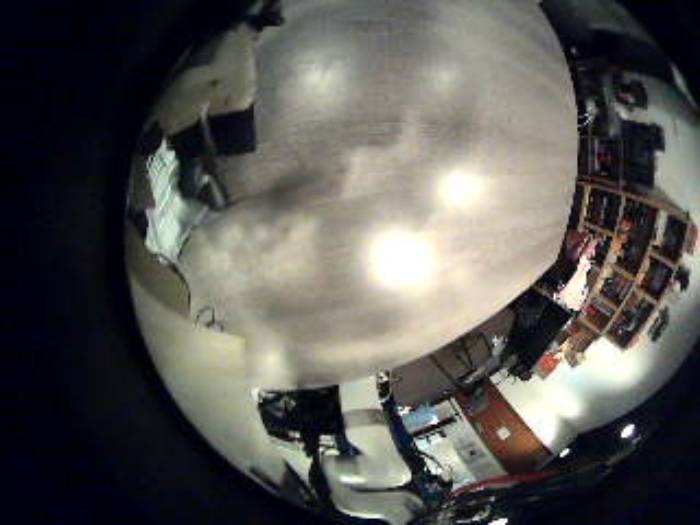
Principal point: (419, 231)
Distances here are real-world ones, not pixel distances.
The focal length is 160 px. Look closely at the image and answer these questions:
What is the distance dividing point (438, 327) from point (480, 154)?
25.4 cm

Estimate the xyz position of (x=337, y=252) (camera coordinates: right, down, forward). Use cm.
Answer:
(-7.8, 2.0, 14.5)

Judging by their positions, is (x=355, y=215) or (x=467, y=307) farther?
(x=467, y=307)

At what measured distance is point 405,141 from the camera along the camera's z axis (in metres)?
0.134

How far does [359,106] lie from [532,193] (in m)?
0.252

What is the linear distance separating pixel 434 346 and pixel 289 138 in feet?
1.157

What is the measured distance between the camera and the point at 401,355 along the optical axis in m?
0.237

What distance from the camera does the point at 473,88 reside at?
0.444 feet

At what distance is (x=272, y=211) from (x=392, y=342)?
0.754 feet

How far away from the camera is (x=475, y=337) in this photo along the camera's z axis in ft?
6.190

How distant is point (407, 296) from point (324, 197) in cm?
14.4

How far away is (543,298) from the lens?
155.8cm

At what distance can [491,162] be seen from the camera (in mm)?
173

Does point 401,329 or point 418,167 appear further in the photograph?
point 401,329

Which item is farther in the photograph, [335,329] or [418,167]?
[335,329]

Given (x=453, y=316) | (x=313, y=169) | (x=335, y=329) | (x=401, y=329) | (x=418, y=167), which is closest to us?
(x=313, y=169)

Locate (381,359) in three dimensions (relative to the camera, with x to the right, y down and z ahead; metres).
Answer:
(-0.064, 0.214, 0.225)

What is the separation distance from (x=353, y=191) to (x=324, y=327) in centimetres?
16.8

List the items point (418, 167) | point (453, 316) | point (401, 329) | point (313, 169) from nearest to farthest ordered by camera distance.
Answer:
point (313, 169)
point (418, 167)
point (401, 329)
point (453, 316)

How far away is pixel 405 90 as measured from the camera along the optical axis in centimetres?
11.7

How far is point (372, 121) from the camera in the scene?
11.8cm

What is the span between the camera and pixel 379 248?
159mm

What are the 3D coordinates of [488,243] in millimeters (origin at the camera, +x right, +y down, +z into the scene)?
(94, 17, 215)
